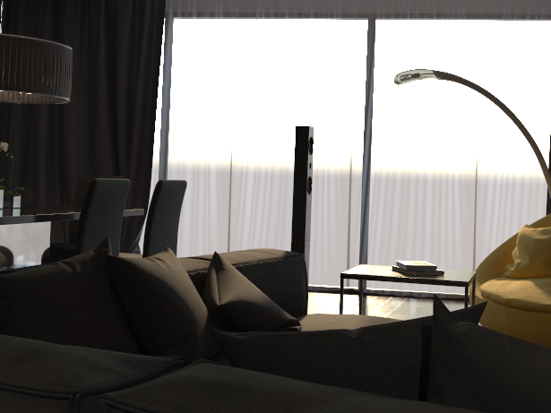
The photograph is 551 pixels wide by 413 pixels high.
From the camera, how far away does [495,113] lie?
6.64 m

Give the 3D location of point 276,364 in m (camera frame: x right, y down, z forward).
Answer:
(0.00, 0.27, 1.36)

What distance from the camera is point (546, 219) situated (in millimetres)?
5289

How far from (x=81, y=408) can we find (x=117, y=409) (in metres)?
0.08

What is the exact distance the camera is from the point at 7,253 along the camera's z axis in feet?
15.6

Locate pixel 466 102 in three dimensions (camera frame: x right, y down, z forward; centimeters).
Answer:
(165, -90, 670)

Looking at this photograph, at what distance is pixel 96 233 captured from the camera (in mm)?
4034

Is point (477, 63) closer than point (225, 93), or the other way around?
point (477, 63)

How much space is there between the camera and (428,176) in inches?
267

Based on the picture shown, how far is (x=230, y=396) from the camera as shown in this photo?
114 cm

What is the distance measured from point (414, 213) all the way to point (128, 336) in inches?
192

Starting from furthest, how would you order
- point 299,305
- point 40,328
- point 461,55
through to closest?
point 461,55 → point 299,305 → point 40,328

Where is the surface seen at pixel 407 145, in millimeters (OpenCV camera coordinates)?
(1156, -534, 6835)

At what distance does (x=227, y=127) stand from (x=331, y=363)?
19.6 feet

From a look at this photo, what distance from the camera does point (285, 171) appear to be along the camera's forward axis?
707 cm

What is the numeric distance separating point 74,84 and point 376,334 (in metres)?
6.41

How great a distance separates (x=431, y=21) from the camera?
6.71m

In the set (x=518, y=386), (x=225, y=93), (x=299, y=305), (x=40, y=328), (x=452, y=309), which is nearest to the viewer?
(x=518, y=386)

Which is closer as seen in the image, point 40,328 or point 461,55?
point 40,328

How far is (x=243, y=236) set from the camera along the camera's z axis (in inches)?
282

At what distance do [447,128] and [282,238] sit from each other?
1.76 metres

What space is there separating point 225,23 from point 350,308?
2.86 metres

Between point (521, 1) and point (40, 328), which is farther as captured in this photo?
point (521, 1)
